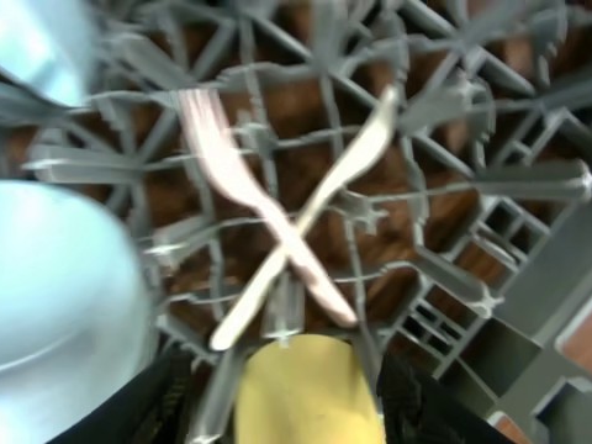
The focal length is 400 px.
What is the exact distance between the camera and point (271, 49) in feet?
0.70

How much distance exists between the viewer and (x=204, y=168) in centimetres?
22.1

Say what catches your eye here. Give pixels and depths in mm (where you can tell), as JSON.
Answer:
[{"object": "white plastic fork", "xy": [205, 142]}, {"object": "white plastic spoon", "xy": [357, 162], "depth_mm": 205}]

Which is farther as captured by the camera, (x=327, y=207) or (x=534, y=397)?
(x=327, y=207)

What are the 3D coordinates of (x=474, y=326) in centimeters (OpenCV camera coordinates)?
(9.7, 5.7, 22.0)

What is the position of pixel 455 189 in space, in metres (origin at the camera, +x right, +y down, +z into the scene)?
(0.086, -0.018, 0.219)

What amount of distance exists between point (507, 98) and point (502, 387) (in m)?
0.14

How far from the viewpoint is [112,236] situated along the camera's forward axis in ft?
0.56

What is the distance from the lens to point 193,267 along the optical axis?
23.4 centimetres

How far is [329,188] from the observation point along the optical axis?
0.22m

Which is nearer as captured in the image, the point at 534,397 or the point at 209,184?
the point at 534,397

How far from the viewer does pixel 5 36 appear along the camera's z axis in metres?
0.19

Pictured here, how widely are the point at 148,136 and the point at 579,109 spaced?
22.2 cm

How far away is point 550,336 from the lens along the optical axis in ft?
0.59

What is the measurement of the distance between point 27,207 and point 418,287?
0.20 meters

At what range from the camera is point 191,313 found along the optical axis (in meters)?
0.24

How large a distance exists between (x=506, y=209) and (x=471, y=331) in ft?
0.23
